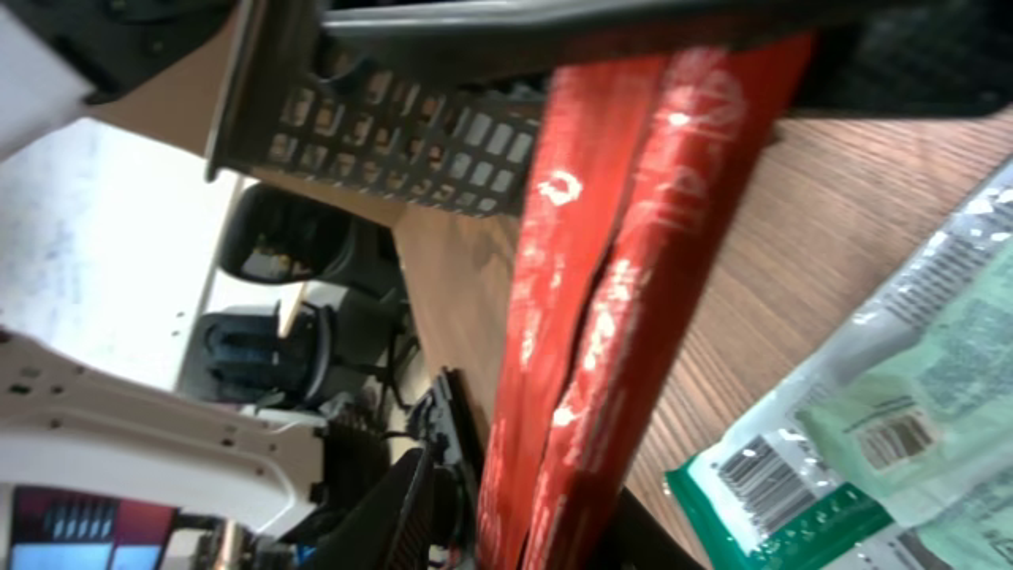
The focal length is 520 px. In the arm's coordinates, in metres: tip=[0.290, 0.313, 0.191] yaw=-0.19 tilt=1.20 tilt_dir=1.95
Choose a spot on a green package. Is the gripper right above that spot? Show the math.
Green package: at (912, 429)
Where the gripper would land: (895, 510)
Offset right in the image ≈ 0.015 m
Offset up in the image ≈ 0.025 m
Image right, in the arm's axes = (cos(yaw), sin(yaw)) = (cos(-0.19), sin(-0.19)) = (0.982, -0.189)
Image up, in the arm's axes = (-sin(yaw), cos(yaw)) = (0.189, 0.982)
Move = offset right × image right + offset up × image up = 0.015 × (0.982, -0.189) + 0.025 × (0.189, 0.982) = (0.019, 0.022) m
Goal = tip + move = (0.290, 0.313) + (0.019, 0.022) = (0.309, 0.335) m
Length of the move = √(0.019² + 0.022²) = 0.029 m
Lined up (within 0.02 m)? 0.029 ≥ 0.02, so no
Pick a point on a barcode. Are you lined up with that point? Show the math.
Barcode: at (771, 491)
Where the gripper would land: (895, 510)
Offset right in the image ≈ -0.053 m
Offset up in the image ≈ 0.010 m
Image right, in the arm's axes = (cos(yaw), sin(yaw)) = (cos(-0.19), sin(-0.19)) = (0.982, -0.189)
Image up, in the arm's axes = (-sin(yaw), cos(yaw)) = (0.189, 0.982)
Move = offset right × image right + offset up × image up = -0.053 × (0.982, -0.189) + 0.010 × (0.189, 0.982) = (-0.050, 0.020) m
Goal = tip + move = (0.290, 0.313) + (-0.050, 0.020) = (0.240, 0.333) m
Length of the move = √((-0.050)² + 0.020²) = 0.054 m
Lined up (within 0.02 m)? 0.054 ≥ 0.02, so no
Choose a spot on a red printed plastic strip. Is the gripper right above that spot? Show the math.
Red printed plastic strip: at (662, 95)
Where the gripper would land: (895, 510)
Offset right in the image ≈ 0.063 m, after correcting for the viewing angle (in raw pixels, the point is left of the landing spot)
Offset up in the image ≈ 0.022 m
Image right, in the arm's axes = (cos(yaw), sin(yaw)) = (cos(-0.19), sin(-0.19)) = (0.982, -0.189)
Image up, in the arm's axes = (-sin(yaw), cos(yaw)) = (0.189, 0.982)
Move = offset right × image right + offset up × image up = 0.063 × (0.982, -0.189) + 0.022 × (0.189, 0.982) = (0.066, 0.010) m
Goal = tip + move = (0.290, 0.313) + (0.066, 0.010) = (0.356, 0.323) m
Length of the move = √(0.066² + 0.010²) = 0.067 m
Lined up (within 0.02 m)? 0.067 ≥ 0.02, so no
